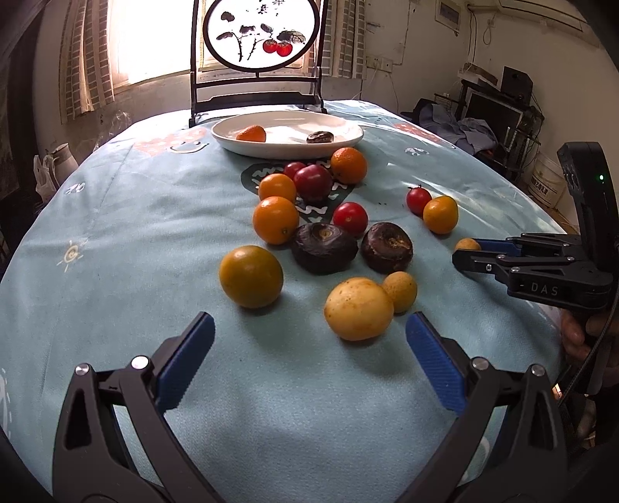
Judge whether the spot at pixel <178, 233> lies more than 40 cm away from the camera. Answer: no
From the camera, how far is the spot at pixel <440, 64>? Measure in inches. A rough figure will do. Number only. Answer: 43
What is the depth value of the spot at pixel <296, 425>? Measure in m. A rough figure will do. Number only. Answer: 0.09
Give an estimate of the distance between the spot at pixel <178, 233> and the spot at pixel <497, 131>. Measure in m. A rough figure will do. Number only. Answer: 1.70
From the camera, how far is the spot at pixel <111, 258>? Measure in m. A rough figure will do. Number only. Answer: 0.16
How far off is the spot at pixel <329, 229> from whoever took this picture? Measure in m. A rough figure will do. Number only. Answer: 0.18
